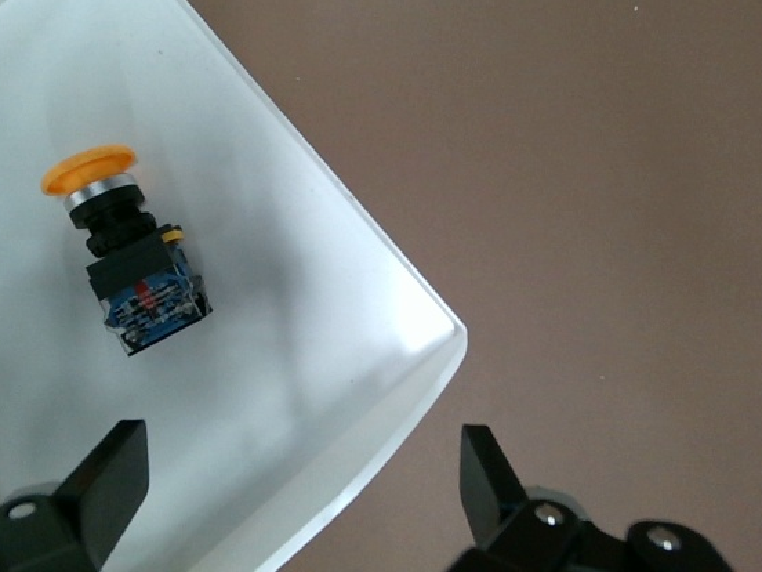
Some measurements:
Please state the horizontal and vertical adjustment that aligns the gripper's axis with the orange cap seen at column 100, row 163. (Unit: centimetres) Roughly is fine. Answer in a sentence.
The sideways and vertical offset from the gripper's axis to the orange cap seen at column 100, row 163 is 9 centimetres left and 8 centimetres up.
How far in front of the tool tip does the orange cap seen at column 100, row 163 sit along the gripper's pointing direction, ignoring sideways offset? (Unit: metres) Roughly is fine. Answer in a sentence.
The remaining forward travel before the fingers are even with the orange cap seen at column 100, row 163 is 0.06 metres.
